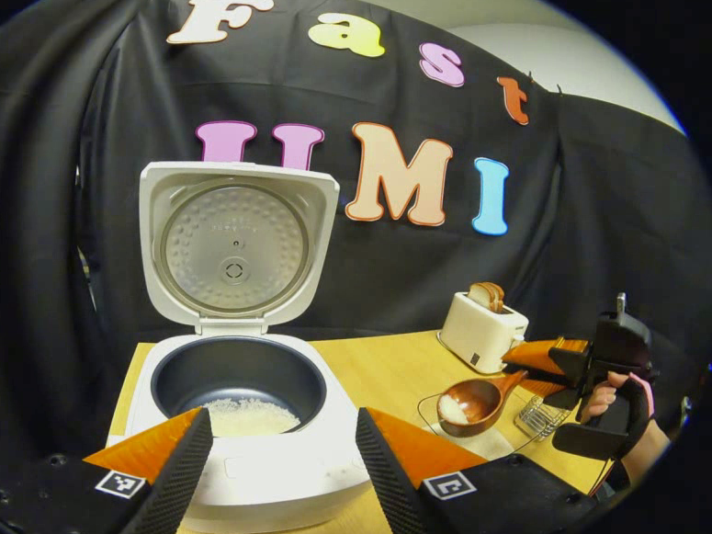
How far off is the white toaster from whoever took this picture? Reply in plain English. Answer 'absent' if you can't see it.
Along the camera's viewing axis, the white toaster is 633mm out.
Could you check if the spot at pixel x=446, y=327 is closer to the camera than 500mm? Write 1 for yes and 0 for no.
0
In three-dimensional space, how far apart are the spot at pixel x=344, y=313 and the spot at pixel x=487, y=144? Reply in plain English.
From the spot at pixel x=344, y=313 to the spot at pixel x=487, y=144 it is 781mm.
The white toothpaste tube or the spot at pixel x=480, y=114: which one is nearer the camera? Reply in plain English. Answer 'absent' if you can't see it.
absent
